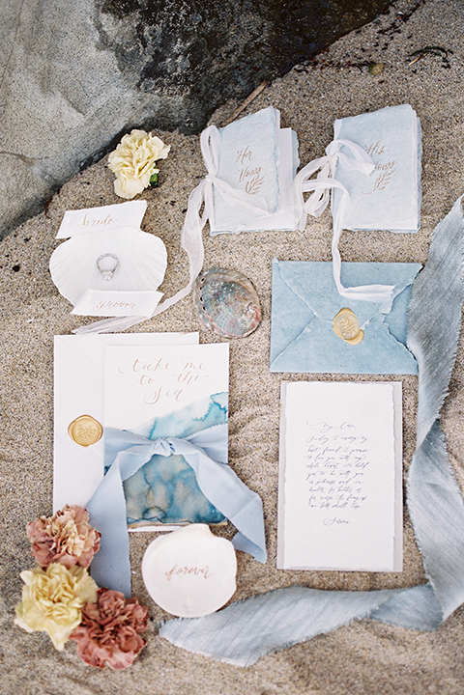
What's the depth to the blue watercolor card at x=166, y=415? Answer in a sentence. Measured from the camera, the blue watercolor card at x=166, y=415 is 63.0 centimeters away.
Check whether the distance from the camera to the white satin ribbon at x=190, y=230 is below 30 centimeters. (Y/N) N
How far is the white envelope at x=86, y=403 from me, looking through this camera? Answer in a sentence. Relative to the camera, the white envelope at x=86, y=403 sits at a depth of 63.6 centimeters.
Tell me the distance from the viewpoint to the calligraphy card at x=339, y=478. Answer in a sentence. The distance from the camera to the calligraphy card at x=339, y=478 is 61.9 centimeters.
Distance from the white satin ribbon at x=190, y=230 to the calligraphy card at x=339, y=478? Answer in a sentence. The distance from the calligraphy card at x=339, y=478 to the white satin ribbon at x=190, y=230 is 28.1 centimeters.
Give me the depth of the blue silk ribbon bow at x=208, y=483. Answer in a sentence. The camera is separated from the blue silk ribbon bow at x=208, y=483 by 60.8 centimeters.
